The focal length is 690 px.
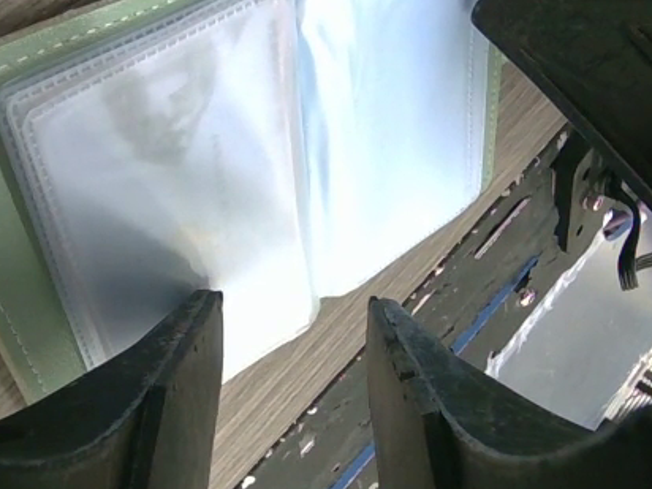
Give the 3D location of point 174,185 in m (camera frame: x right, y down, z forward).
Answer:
(-0.029, -0.011, 0.128)

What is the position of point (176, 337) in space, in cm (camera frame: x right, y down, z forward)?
(-2.5, 1.5, 11.1)

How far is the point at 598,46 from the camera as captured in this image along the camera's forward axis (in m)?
0.163

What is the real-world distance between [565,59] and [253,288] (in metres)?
0.094

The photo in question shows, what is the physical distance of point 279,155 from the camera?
0.146 meters

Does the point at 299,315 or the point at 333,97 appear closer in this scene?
the point at 333,97

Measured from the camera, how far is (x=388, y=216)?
0.631 ft

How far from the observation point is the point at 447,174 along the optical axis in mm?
206

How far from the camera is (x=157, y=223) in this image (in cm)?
13.0

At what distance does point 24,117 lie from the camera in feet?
0.330

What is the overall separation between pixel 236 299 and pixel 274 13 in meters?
0.065

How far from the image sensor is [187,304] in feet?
0.439

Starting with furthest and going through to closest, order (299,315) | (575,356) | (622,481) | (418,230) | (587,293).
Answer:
(575,356)
(587,293)
(418,230)
(299,315)
(622,481)

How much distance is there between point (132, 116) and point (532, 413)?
7.8cm

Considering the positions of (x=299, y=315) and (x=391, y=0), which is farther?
(x=299, y=315)

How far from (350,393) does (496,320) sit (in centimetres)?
10.2

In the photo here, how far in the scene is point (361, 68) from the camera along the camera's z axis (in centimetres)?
15.6

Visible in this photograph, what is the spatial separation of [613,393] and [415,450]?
2.248 ft

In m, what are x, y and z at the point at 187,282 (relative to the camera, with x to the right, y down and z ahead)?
(-0.029, 0.008, 0.143)

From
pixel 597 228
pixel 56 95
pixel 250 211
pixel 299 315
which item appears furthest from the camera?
pixel 597 228

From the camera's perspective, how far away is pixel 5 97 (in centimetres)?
9.8

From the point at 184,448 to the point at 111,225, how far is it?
0.142 feet

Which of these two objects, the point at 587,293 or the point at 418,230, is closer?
the point at 418,230
